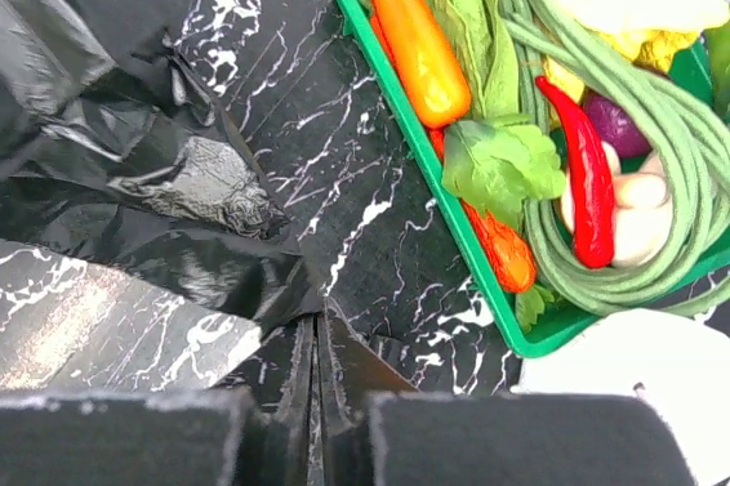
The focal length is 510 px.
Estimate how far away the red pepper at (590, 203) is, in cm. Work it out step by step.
Actual size ≈ 13.9 cm
Endpoints: (565, 93), (605, 266)
Size in the image = √((605 − 565)² + (266 − 93)²) = 178 px
Distance = focal length × actual size ÷ size in the image = 510 × 13.9 ÷ 178 = 39.8 cm
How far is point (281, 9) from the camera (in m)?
0.46
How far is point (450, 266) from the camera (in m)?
0.44
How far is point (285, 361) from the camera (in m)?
0.10
